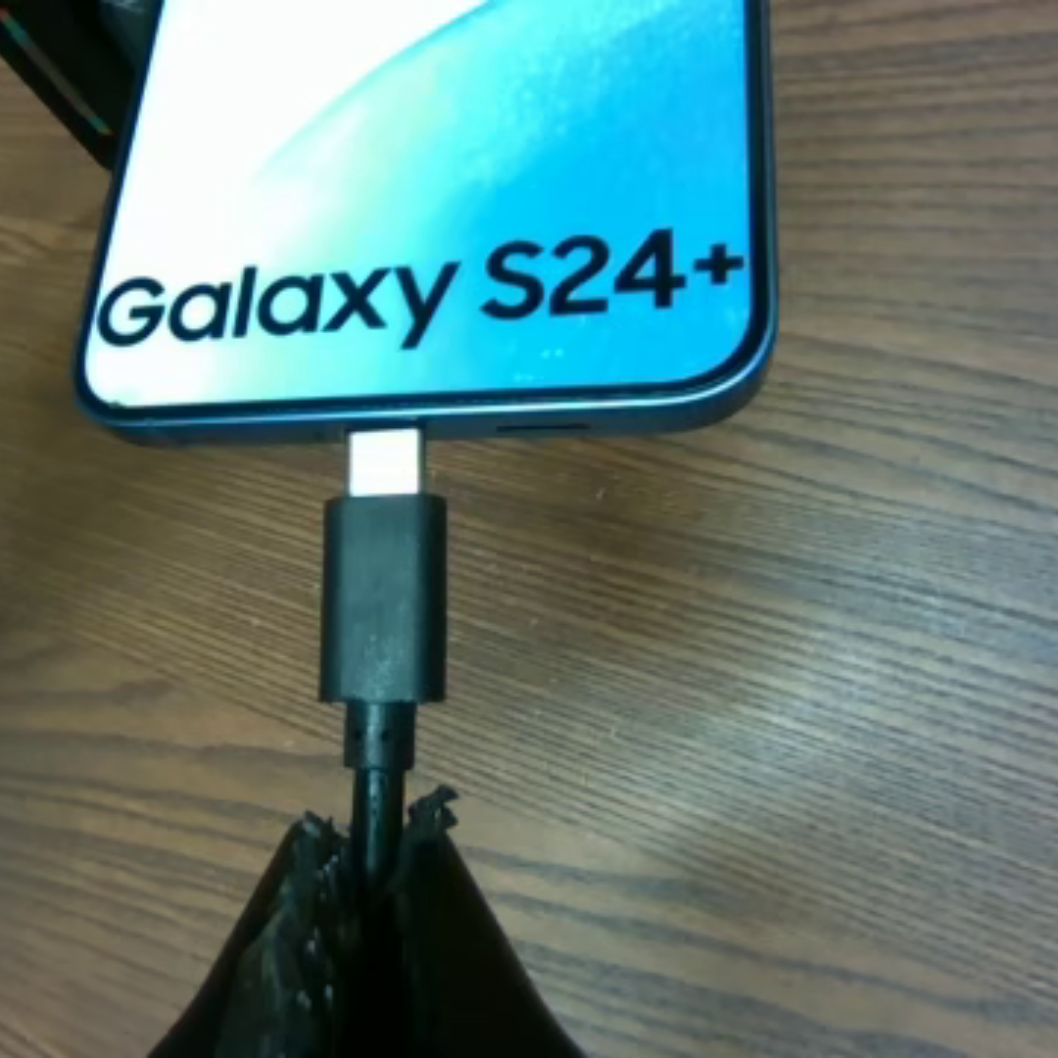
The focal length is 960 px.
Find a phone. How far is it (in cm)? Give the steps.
Position in the image: (439, 218)
Endpoints: (104, 220), (771, 220)
Size in pixels = 771 - 104 = 667 px
Real size ~ 7.1 cm
Depth = focal length * real size / size in pixels = 960 * 7.1 / 667 = 10.2 cm
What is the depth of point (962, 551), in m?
0.246
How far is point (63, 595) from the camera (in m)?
0.351
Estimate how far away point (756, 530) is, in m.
0.266
